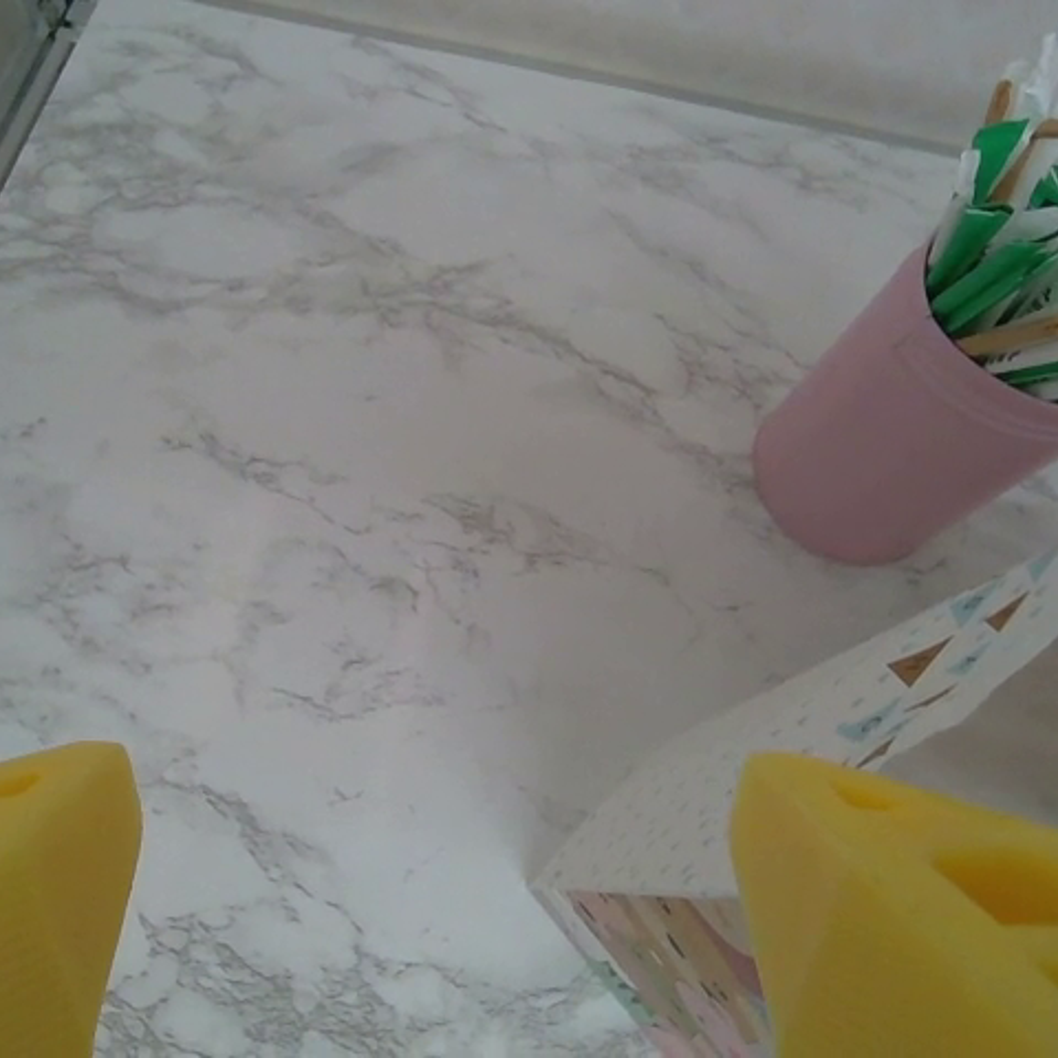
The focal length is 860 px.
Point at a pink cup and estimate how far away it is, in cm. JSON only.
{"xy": [900, 435], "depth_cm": 36.4}
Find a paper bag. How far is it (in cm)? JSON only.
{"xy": [640, 887], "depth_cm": 23.3}
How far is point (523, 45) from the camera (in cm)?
58.5
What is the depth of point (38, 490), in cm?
43.4
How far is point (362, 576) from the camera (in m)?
0.43
